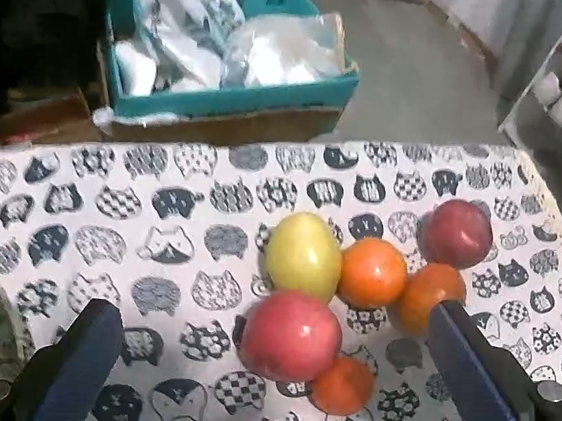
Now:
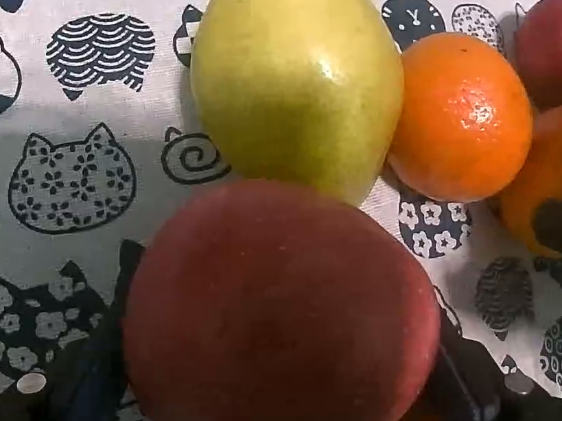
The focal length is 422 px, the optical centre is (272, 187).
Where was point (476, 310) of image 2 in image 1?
[386, 359]
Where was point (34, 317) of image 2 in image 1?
[200, 338]
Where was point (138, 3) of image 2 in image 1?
[240, 221]
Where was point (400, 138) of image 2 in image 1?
[341, 283]
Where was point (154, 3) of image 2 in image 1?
[247, 222]
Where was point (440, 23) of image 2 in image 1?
[380, 226]
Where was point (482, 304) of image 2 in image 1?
[389, 356]
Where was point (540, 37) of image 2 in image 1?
[432, 228]
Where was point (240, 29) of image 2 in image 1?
[284, 245]
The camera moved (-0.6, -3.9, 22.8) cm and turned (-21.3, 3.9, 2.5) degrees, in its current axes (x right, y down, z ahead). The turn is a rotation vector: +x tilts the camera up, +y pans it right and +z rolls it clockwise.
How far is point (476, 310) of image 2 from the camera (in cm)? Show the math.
Same point in image 1: (386, 359)
Lens distortion: too large to triangulate
Depth by eye ≈ 15.7 cm
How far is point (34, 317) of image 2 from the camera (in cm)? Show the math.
Same point in image 1: (200, 338)
Lens distortion: too large to triangulate
Depth by eye ≈ 10.7 cm
